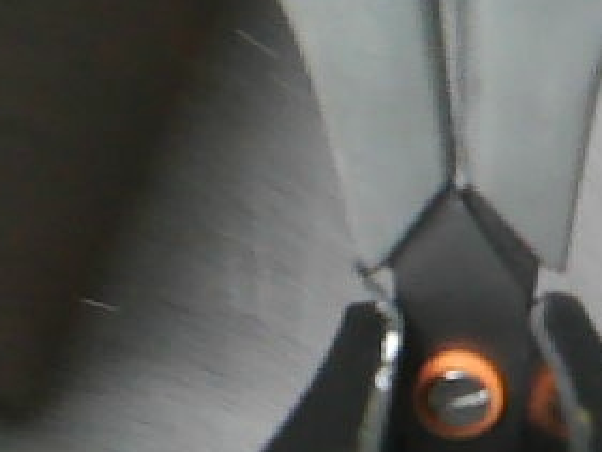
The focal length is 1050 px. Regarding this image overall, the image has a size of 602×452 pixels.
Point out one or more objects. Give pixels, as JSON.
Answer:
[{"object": "scissors", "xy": [446, 26]}]

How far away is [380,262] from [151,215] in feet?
1.14

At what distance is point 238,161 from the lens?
45.7cm

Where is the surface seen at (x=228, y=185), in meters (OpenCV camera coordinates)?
(-0.030, -0.017, 0.453)

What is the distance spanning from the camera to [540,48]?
0.10 metres

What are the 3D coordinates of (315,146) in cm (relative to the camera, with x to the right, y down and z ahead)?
(0.6, -3.4, 46.1)

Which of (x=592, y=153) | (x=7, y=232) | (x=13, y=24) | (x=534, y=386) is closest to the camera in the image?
(x=534, y=386)

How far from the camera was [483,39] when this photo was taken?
0.317ft

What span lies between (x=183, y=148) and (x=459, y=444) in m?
0.36

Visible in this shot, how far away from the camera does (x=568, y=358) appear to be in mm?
98

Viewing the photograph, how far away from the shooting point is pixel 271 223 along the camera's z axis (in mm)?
447

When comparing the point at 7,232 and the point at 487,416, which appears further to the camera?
the point at 7,232

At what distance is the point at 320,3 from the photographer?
0.317ft

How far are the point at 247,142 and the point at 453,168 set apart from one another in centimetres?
36.1

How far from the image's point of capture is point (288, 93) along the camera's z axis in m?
0.47

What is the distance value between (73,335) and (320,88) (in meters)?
0.34

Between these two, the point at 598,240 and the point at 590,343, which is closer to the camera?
the point at 590,343

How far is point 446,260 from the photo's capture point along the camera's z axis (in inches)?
4.15
